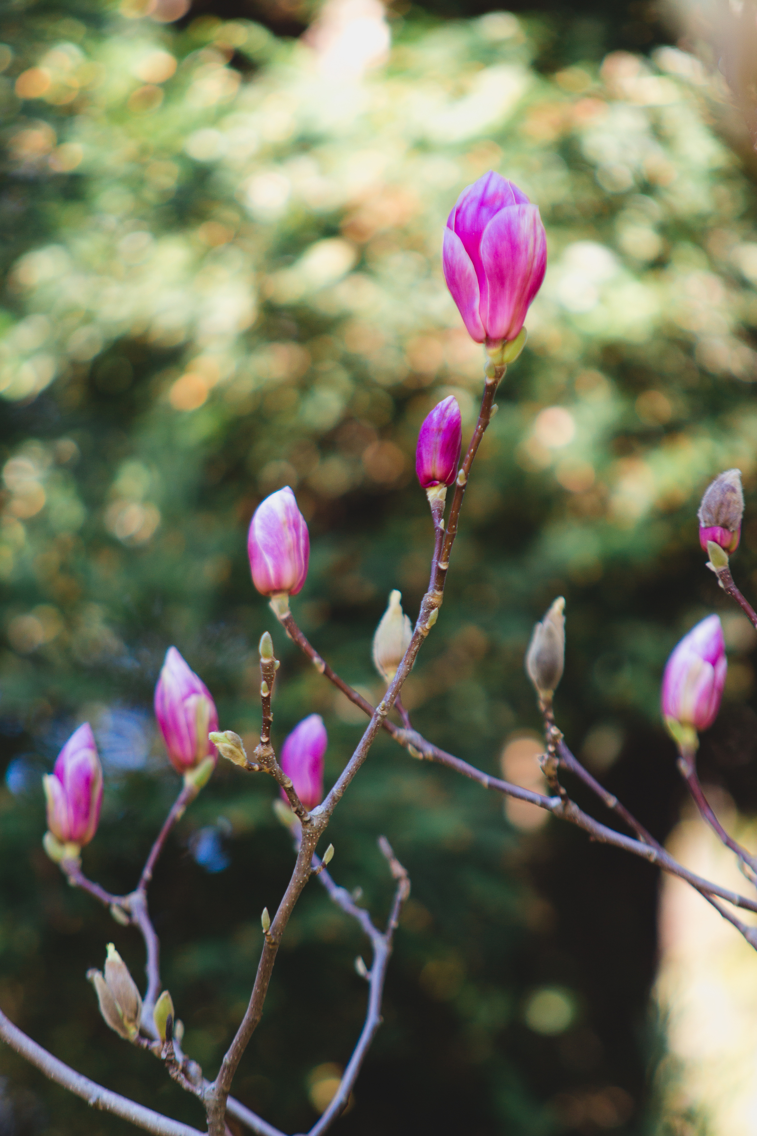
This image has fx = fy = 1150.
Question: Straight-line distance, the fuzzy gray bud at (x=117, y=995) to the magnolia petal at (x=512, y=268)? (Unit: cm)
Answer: ~35.9 centimeters.

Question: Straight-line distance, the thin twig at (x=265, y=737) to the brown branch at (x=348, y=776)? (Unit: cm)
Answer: ~3.8 centimeters.

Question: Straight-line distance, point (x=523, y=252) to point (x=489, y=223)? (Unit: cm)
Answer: ~1.9 centimeters.

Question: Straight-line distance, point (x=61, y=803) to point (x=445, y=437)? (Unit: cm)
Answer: ~30.0 centimeters.

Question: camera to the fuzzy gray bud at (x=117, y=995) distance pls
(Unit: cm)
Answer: ~50.9 centimeters.

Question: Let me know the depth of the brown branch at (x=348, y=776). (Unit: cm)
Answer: ~46.7 centimeters.

